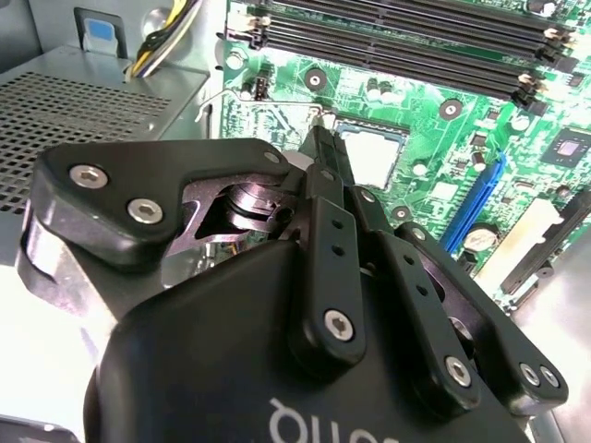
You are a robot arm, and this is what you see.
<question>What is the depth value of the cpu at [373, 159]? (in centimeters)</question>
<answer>21.7 cm.</answer>
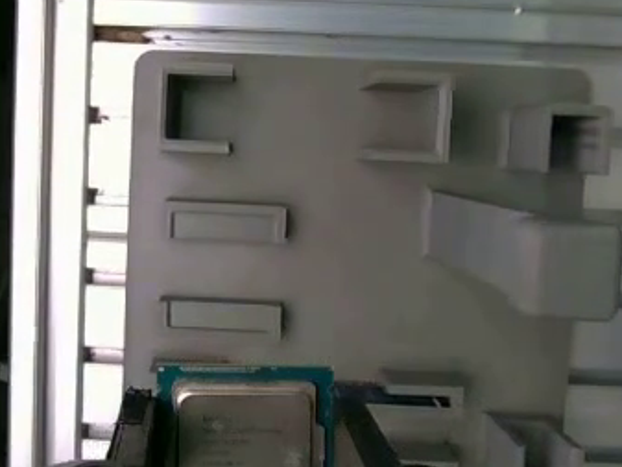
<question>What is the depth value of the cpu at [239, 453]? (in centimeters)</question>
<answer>15.6 cm.</answer>
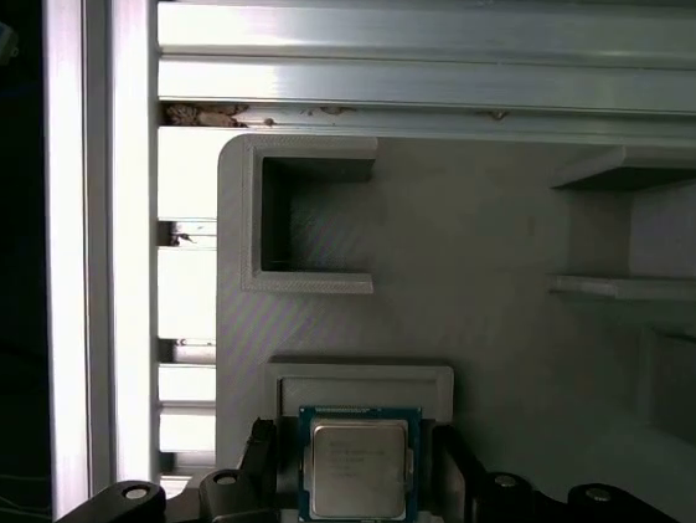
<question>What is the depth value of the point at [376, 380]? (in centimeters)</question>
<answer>15.2 cm.</answer>
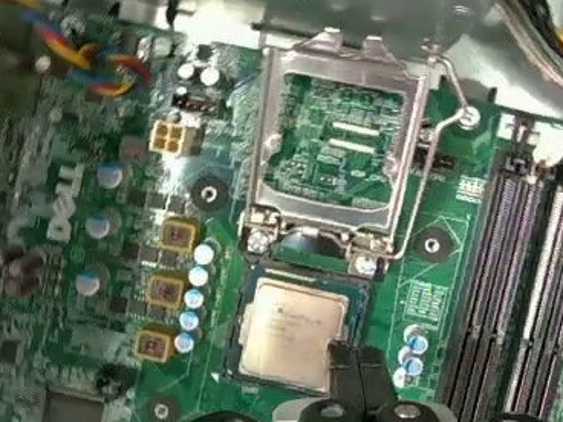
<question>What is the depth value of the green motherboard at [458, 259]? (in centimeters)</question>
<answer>19.7 cm.</answer>
